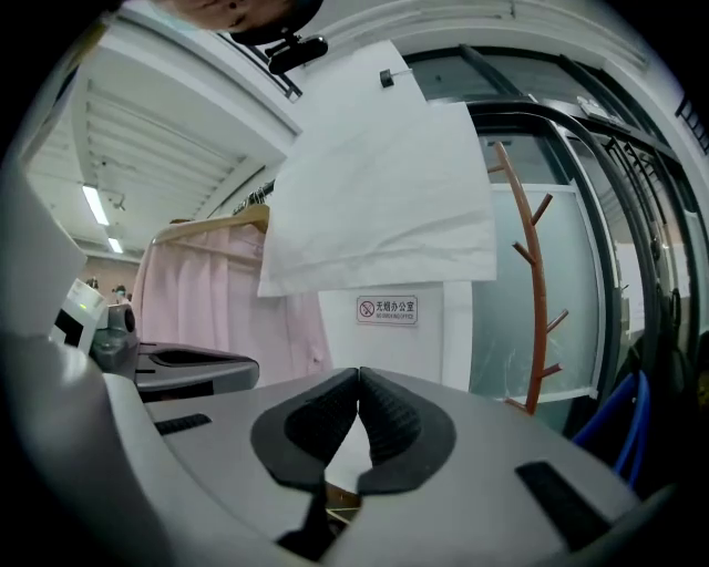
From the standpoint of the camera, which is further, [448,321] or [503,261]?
[503,261]

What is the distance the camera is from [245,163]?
4.116ft

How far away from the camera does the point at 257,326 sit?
0.361 m

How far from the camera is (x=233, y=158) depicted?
1.218 meters

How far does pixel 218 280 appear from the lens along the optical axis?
0.957 ft

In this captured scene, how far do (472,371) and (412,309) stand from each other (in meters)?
0.555

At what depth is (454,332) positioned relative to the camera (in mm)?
520

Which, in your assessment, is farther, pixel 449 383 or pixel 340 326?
pixel 340 326

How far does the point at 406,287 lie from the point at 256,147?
4.761ft

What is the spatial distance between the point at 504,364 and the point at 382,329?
2.363 feet

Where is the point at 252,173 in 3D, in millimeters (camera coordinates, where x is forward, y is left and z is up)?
(1247, 1014, 1070)

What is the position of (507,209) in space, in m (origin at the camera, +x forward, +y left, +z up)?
(0.717, -0.843, 0.436)

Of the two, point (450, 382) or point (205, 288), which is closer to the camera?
point (205, 288)

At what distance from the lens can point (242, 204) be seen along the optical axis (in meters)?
0.428

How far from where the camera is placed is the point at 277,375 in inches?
14.93

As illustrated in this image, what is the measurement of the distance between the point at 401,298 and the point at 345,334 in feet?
0.963

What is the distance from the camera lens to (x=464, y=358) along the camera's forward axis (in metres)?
0.497

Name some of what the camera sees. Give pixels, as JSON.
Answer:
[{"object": "red-brown branched coat stand", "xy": [537, 278]}]
